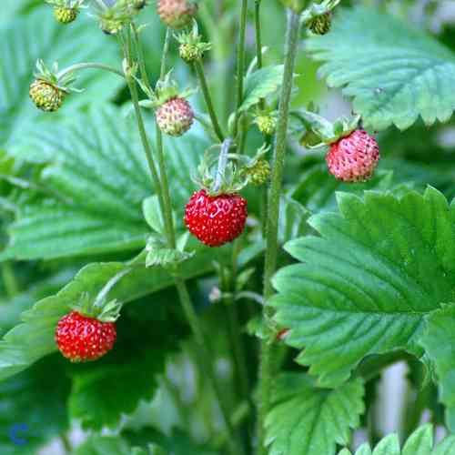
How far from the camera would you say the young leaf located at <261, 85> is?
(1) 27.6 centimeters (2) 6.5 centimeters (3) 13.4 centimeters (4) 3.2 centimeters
(1)

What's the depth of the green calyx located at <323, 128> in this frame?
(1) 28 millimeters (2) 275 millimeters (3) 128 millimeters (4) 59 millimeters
(2)

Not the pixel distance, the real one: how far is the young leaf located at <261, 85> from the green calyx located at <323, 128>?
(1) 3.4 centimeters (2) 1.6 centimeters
(2)

